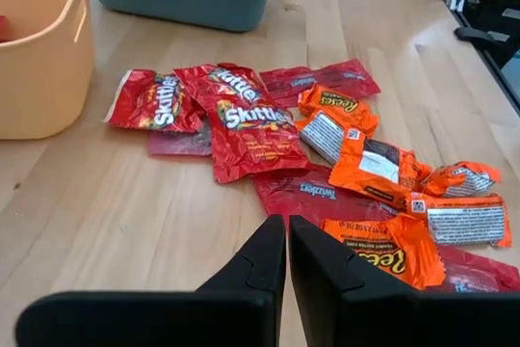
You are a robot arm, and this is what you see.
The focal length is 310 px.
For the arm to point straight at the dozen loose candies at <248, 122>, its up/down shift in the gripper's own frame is 0.014 m up.
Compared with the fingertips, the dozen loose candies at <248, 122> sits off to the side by 0.019 m left.
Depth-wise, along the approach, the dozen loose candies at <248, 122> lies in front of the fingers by 0.132 m.
